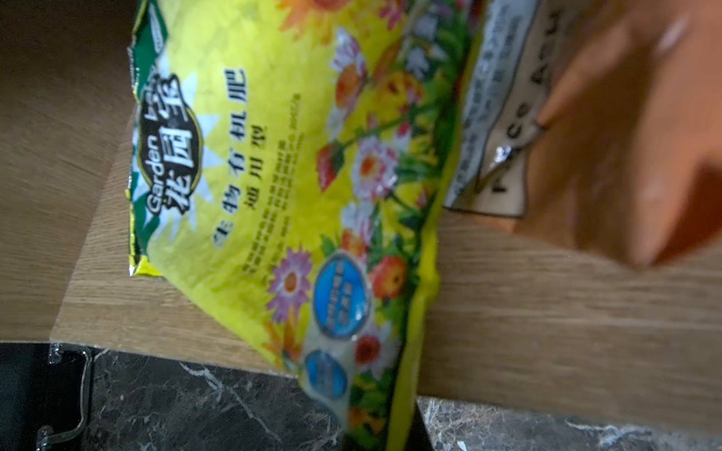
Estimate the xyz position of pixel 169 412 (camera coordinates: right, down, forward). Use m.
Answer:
(-0.209, 0.191, 0.355)

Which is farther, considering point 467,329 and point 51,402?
point 51,402

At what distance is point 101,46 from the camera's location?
7.93 inches

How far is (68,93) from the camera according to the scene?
0.611 feet

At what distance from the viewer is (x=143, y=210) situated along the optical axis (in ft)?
0.372

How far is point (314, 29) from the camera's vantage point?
0.073 meters

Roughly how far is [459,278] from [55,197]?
217mm

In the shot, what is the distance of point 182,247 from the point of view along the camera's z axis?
0.335ft

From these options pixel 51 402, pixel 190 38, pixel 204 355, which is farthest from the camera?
pixel 51 402

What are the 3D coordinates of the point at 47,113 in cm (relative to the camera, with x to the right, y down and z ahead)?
(-16.9, -5.7, 17.8)

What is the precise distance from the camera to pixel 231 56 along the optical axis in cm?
8.4

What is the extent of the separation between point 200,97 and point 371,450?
94mm

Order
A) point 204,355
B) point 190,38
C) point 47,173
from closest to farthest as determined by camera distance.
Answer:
1. point 190,38
2. point 204,355
3. point 47,173

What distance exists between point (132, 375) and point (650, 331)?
1.672ft

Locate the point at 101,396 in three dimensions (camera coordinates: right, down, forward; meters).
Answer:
(-0.331, 0.204, 0.421)

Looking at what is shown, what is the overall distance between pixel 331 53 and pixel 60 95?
0.648 ft

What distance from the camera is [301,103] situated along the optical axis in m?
0.079

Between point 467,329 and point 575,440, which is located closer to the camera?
point 467,329

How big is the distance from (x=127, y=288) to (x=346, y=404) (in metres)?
0.138

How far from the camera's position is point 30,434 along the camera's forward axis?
15.06 inches

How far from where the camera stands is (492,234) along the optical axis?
0.076 m

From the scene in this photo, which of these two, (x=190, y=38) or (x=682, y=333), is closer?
(x=682, y=333)

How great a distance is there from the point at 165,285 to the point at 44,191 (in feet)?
0.325
